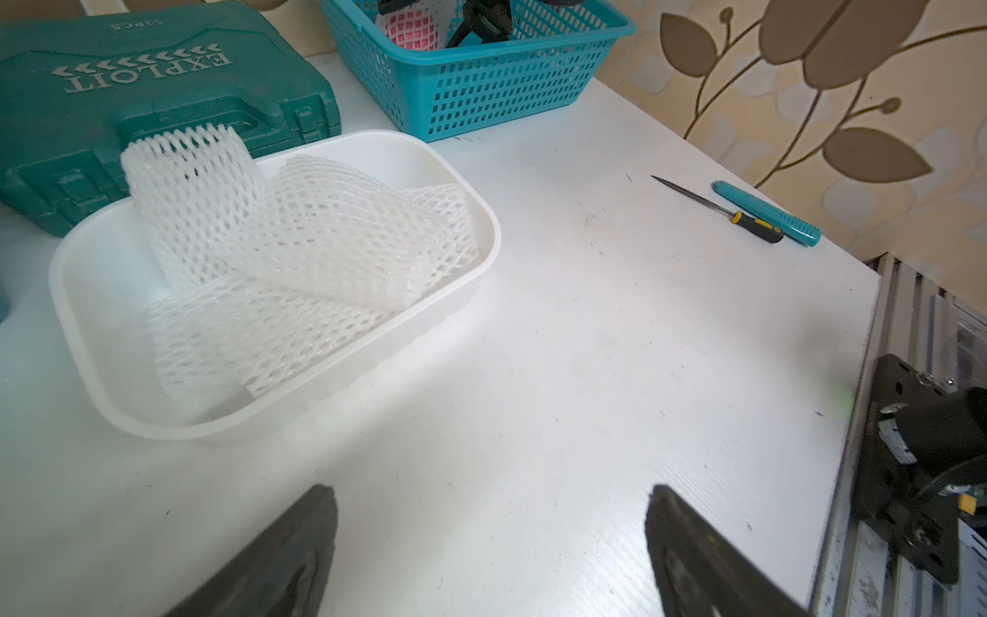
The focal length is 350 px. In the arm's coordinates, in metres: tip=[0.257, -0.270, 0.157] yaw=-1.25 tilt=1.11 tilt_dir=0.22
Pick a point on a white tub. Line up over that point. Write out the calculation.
White tub: pixel (469, 214)
Spot straight below the gripper: (442, 542)
Offset right in the image ≈ -0.003 m
Offset up in the image ≈ 0.196 m
Image right, in the arm's axes = (cos(yaw), sin(yaw)) = (cos(-1.25), sin(-1.25)) = (0.315, -0.949)
Image up, in the arm's axes = (-sin(yaw), cos(yaw)) = (0.949, 0.315)
Move = offset right × image right + offset up × image up = -0.003 × (0.315, -0.949) + 0.196 × (0.949, 0.315) = (0.185, 0.065) m
New position = tip + move = (0.257, -0.270) + (0.185, 0.065) = (0.442, -0.205) m
Length of the move = √(0.185² + 0.065²) = 0.196 m
Lined up before the move (within 0.02 m)? 0.196 ≥ 0.02, so no
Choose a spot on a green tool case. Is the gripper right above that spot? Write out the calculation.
Green tool case: pixel (160, 90)
Spot straight below the gripper: (442, 542)
Offset right in the image ≈ -0.260 m
Offset up in the image ≈ 0.281 m
Image right, in the arm's axes = (cos(yaw), sin(yaw)) = (cos(-1.25), sin(-1.25)) = (0.315, -0.949)
Image up, in the arm's axes = (-sin(yaw), cos(yaw)) = (0.949, 0.315)
Move = offset right × image right + offset up × image up = -0.260 × (0.315, -0.949) + 0.281 × (0.949, 0.315) = (0.185, 0.335) m
New position = tip + move = (0.257, -0.270) + (0.185, 0.335) = (0.442, 0.065) m
Length of the move = √(0.185² + 0.335²) = 0.383 m
Lined up (within 0.02 m)? 0.383 ≥ 0.02, so no
